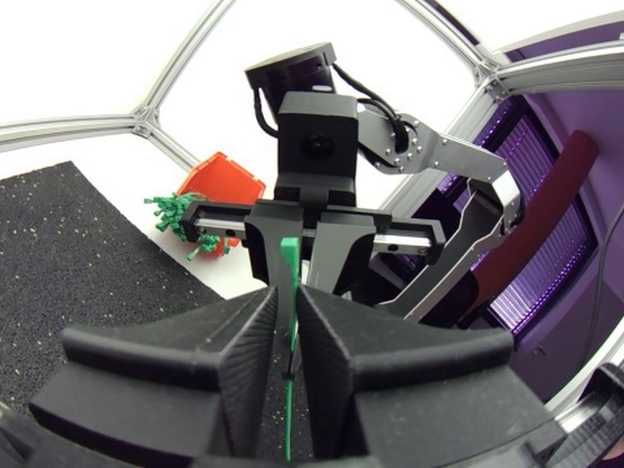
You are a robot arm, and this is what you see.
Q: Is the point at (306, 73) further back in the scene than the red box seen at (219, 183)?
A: no
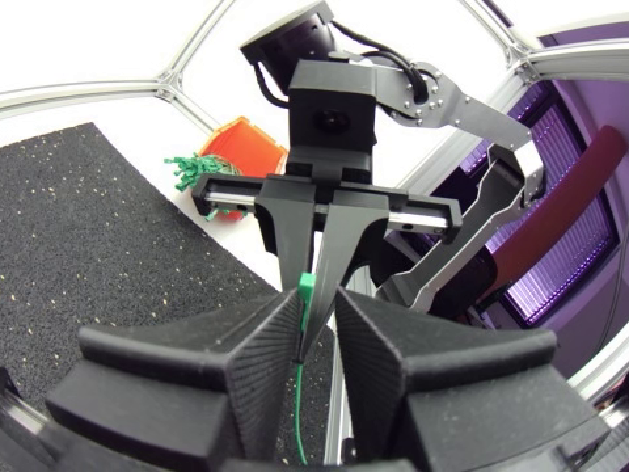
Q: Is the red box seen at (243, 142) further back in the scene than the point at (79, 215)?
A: yes
